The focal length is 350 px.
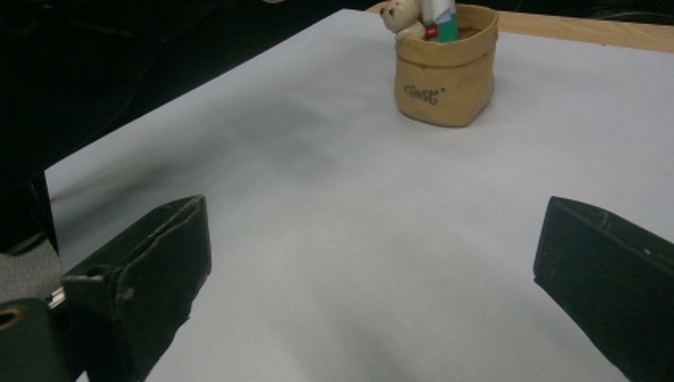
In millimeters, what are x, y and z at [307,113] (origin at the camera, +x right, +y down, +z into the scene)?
(-31, -82, 369)

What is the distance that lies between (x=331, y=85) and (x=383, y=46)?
0.317ft

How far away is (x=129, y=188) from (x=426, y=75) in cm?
30.6

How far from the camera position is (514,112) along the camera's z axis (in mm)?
291

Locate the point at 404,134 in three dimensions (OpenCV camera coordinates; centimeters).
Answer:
(6.0, -4.9, 30.5)

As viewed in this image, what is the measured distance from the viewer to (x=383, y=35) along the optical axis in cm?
46.5

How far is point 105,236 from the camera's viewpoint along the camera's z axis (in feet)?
1.00

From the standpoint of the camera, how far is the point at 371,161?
0.950ft

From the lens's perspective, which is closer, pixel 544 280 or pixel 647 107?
pixel 544 280

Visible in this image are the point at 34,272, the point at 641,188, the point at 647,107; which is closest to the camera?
the point at 641,188

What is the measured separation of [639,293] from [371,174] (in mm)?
221

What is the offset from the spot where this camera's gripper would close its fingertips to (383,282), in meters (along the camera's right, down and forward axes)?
(0.020, 0.049, 0.097)

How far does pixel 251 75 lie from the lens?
0.48m

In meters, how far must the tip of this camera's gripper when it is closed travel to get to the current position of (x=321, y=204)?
0.16

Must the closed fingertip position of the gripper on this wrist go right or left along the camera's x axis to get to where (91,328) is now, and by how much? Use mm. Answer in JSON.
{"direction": "left", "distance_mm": 50}

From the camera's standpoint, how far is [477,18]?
275 mm

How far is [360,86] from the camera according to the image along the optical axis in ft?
1.26

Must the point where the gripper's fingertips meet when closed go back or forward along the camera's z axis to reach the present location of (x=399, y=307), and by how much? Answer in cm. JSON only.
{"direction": "forward", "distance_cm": 8.3}

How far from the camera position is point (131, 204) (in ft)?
1.08

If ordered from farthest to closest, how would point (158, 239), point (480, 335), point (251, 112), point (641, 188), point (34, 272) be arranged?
point (34, 272) > point (251, 112) > point (641, 188) > point (480, 335) > point (158, 239)

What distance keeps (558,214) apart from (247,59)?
0.56 metres

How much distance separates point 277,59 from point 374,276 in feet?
1.26

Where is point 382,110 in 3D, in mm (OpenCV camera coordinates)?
(45, -79, 341)

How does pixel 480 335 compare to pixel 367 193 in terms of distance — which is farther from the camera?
pixel 367 193

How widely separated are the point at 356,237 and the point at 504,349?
108 millimetres

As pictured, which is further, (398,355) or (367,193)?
(367,193)

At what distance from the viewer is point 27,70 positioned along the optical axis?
8.97 inches
